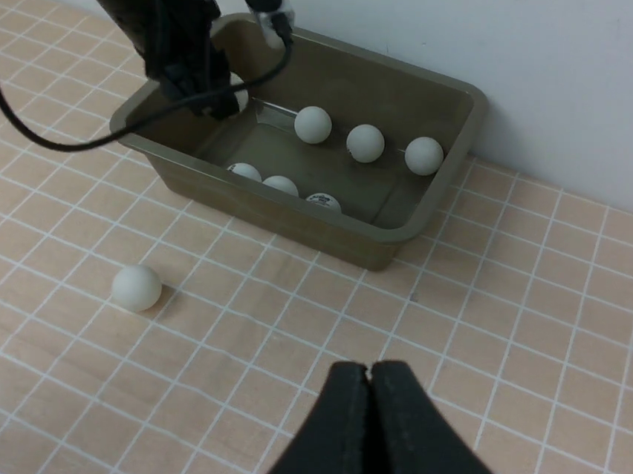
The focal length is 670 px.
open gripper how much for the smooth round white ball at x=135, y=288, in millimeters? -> Something like 41 mm.
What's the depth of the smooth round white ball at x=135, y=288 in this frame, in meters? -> It's roughly 0.573 m from the lens.
